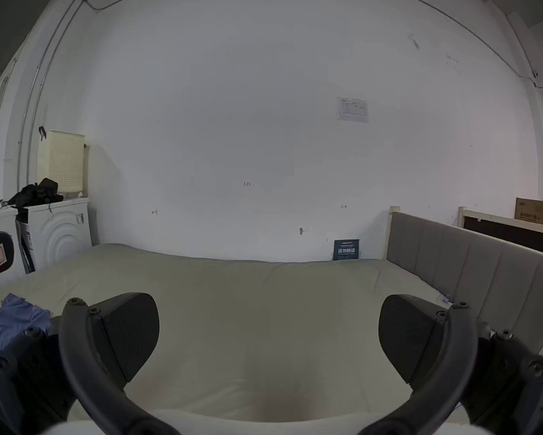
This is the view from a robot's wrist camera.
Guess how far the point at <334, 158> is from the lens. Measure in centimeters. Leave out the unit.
113.5
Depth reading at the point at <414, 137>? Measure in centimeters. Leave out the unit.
110.8
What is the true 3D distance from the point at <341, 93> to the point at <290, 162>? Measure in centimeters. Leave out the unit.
58.8
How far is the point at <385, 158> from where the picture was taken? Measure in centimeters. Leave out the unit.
113.4
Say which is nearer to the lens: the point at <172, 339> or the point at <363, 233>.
point at <172, 339>
